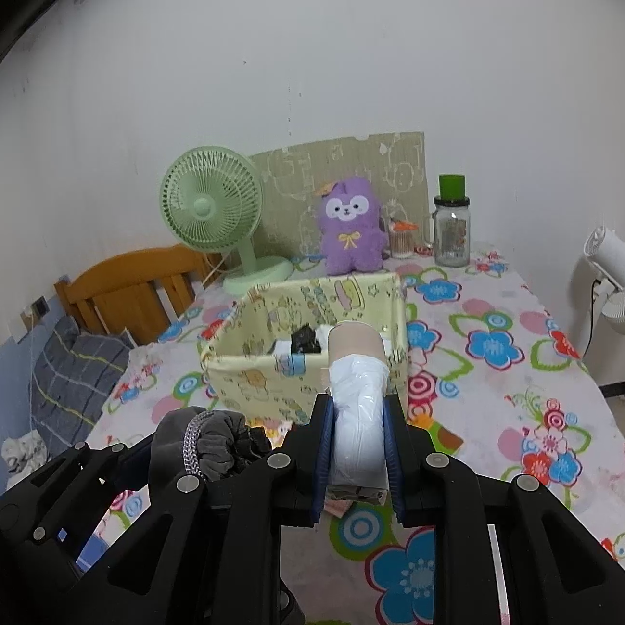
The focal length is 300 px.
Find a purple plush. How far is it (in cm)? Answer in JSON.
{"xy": [354, 241], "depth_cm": 57.2}
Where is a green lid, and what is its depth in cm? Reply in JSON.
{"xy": [450, 183], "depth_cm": 49.0}
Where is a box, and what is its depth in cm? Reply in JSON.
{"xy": [255, 382], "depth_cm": 26.1}
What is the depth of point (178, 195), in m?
0.436
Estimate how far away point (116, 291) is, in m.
0.798
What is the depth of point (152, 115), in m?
0.498
